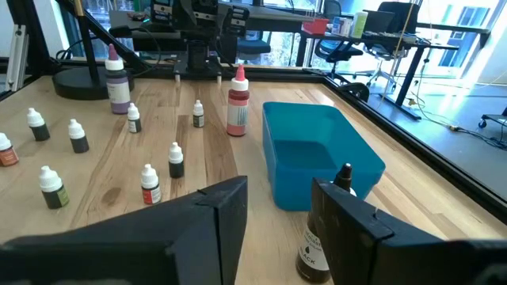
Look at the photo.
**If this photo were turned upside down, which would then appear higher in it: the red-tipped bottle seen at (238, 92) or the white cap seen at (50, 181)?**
The white cap

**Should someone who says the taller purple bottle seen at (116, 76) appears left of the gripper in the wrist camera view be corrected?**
No

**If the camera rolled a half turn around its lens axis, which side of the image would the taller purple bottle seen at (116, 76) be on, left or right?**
Right

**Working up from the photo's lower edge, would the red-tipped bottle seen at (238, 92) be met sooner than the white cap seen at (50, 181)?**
No

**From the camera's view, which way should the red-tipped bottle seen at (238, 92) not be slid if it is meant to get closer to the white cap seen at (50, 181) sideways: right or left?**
Right

